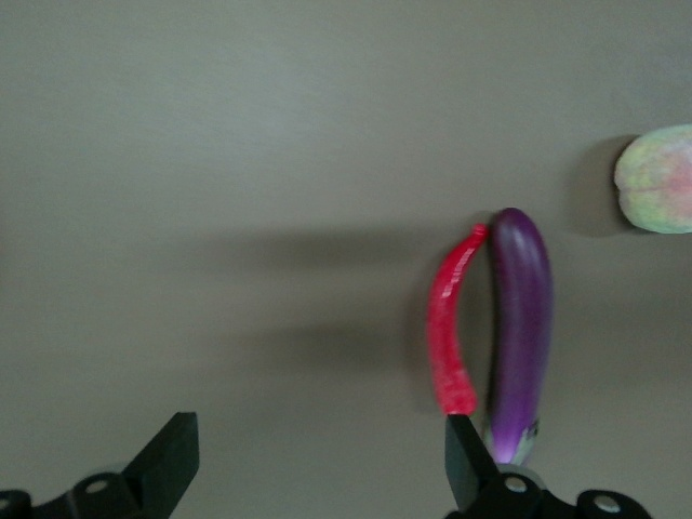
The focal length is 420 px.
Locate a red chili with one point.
(448, 331)
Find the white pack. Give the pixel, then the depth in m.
no white pack visible
